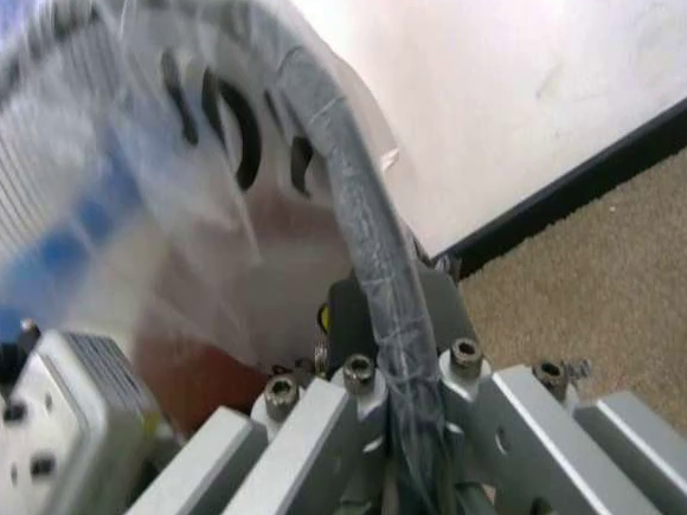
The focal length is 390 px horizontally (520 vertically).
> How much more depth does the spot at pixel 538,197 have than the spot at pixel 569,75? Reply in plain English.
Subtracting the depth of the spot at pixel 569,75 from that of the spot at pixel 538,197 gives 7.5 centimeters.
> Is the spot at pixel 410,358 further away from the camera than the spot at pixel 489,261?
No
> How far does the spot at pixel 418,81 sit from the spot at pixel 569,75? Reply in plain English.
The distance from the spot at pixel 569,75 to the spot at pixel 418,81 is 17.0 centimeters.
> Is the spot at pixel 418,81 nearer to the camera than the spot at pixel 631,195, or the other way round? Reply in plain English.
Weighing the spot at pixel 631,195 against the spot at pixel 418,81 for camera distance, the nearer is the spot at pixel 418,81.
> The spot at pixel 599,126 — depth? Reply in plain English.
From the lens, the spot at pixel 599,126 is about 45.7 centimeters away.
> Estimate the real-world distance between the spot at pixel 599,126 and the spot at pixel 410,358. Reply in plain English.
The 3D distance between the spot at pixel 599,126 and the spot at pixel 410,358 comes to 48.7 centimeters.
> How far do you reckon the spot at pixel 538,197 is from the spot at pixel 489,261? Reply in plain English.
The real-world distance between the spot at pixel 538,197 and the spot at pixel 489,261 is approximately 8.7 centimeters.
